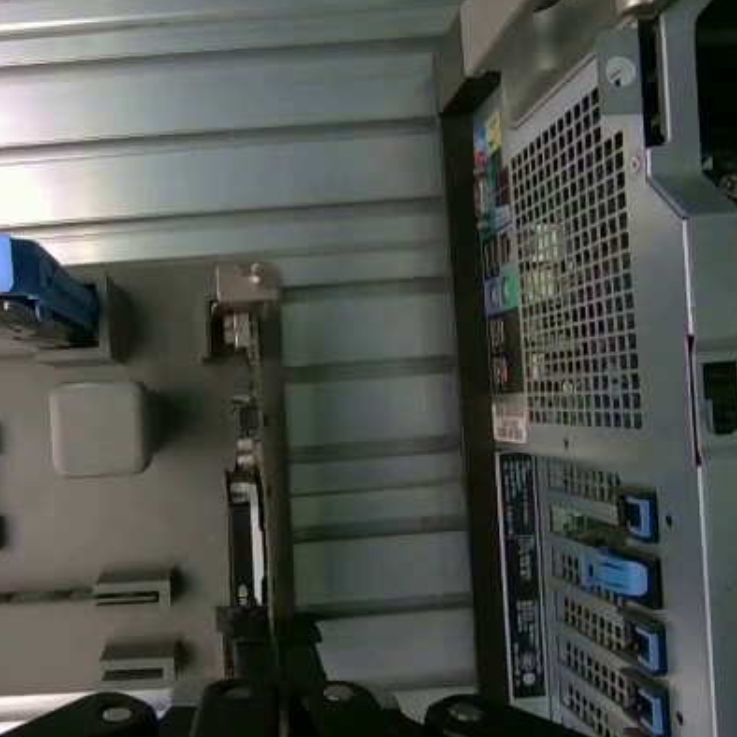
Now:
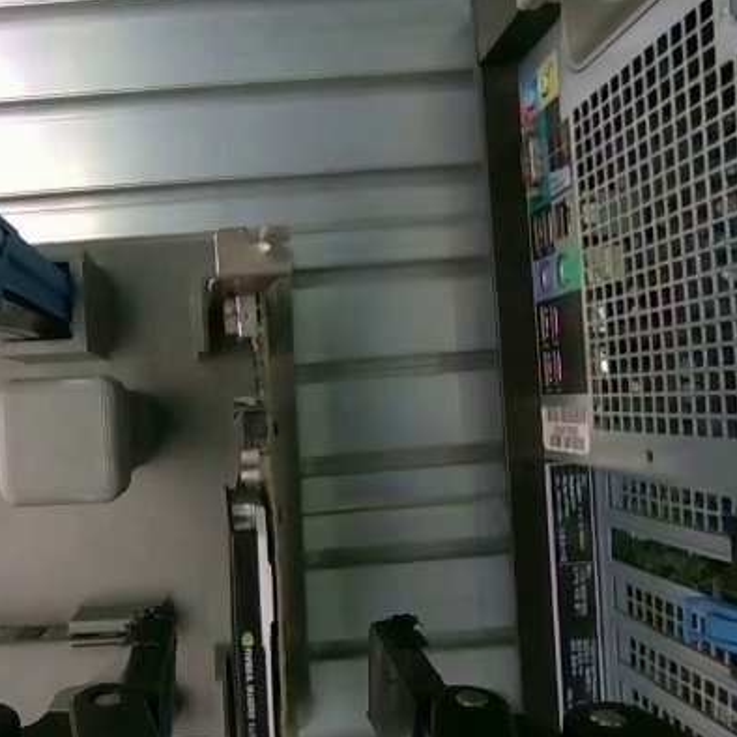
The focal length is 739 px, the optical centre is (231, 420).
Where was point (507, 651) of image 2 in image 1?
[465, 613]
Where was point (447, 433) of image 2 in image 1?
[415, 426]
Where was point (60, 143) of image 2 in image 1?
[77, 179]
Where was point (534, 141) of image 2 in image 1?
[483, 181]
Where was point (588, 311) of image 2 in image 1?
[524, 325]
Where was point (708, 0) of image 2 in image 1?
[595, 90]
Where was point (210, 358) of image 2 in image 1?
[212, 362]
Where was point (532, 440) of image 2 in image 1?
[483, 432]
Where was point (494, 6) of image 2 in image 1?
[448, 70]
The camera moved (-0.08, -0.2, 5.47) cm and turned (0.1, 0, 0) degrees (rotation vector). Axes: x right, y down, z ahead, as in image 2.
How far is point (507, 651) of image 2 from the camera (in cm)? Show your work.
Same point in image 1: (465, 613)
Lens distortion: small
Without the rotation = (465, 613) rotated by (-0.1, 0, 0) degrees = (465, 614)
Disparity in x = 465 - 507 = -42 px
Pixels from centre = 465 - 231 = 234 px
Depth = (focal length · move right - pixels from centre · move ahead) / disparity = (739 · (-0.08) - 234 · 5.47) / (-42) = (-59.12 - 1279.98) / (-42) = -1339.1 / (-42) = 31.9 cm
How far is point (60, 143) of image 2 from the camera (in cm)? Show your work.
Same point in image 1: (77, 179)
Lens distortion: small
Without the rotation = (77, 179) rotated by (-0.1, 0, 0) degrees = (77, 180)
Disparity in y = 180 - 143 = 37 px
Pixels from centre = 180 - 420 = -240 px
Depth = (focal length · move down - pixels from centre · move ahead) / disparity = (739 · (-0.2) - (-240) · 5.47) / 37 = (-147.8 - (-1312.8)) / 37 = 1165 / 37 = 31.5 cm
